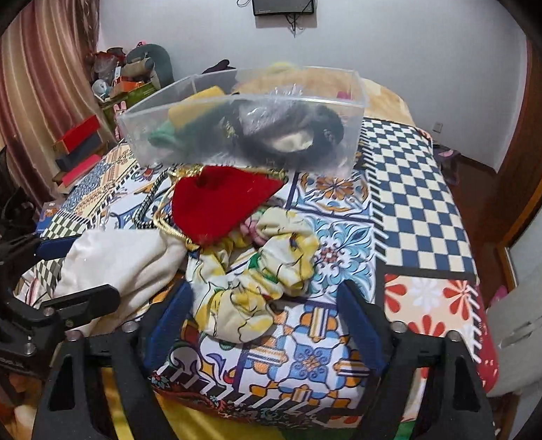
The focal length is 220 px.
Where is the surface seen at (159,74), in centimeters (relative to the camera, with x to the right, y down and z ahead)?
(-85.7, -116.2, 126.0)

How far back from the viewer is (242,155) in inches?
7.79

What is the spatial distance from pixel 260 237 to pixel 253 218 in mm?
13

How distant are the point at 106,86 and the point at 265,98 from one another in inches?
80.96

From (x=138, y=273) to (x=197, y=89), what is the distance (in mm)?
312

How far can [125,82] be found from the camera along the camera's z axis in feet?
3.532

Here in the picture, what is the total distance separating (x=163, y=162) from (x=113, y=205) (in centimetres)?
8.0

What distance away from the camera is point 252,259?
120 mm

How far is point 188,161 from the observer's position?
223mm

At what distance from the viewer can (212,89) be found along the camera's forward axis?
0.661 feet

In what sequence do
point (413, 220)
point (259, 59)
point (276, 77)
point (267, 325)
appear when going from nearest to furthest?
point (267, 325) < point (413, 220) < point (276, 77) < point (259, 59)

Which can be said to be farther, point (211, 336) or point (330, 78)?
point (330, 78)

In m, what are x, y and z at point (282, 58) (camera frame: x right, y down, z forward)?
(0.097, -1.152, 1.235)

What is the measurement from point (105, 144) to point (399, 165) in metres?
1.357

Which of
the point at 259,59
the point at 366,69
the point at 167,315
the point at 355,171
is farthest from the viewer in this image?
the point at 259,59

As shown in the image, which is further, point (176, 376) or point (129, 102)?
point (129, 102)

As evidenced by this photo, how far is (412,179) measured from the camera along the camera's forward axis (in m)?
0.182

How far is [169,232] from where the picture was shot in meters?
0.135

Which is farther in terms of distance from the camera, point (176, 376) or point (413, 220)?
point (413, 220)

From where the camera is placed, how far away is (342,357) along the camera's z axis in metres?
0.093

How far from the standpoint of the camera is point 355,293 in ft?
0.302

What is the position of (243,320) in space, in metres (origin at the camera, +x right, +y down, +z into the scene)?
(-0.013, 0.048, 0.096)

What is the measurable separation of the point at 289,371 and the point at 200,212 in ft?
0.359
